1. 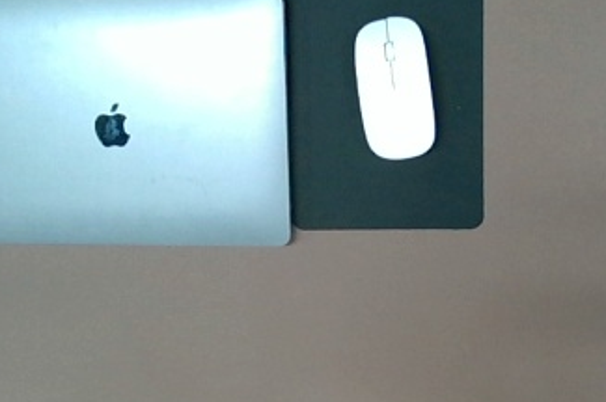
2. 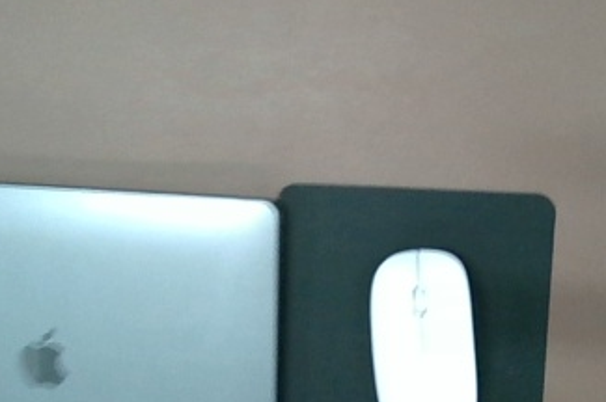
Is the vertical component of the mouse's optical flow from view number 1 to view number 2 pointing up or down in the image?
Down.
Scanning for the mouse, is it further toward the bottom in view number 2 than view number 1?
Yes.
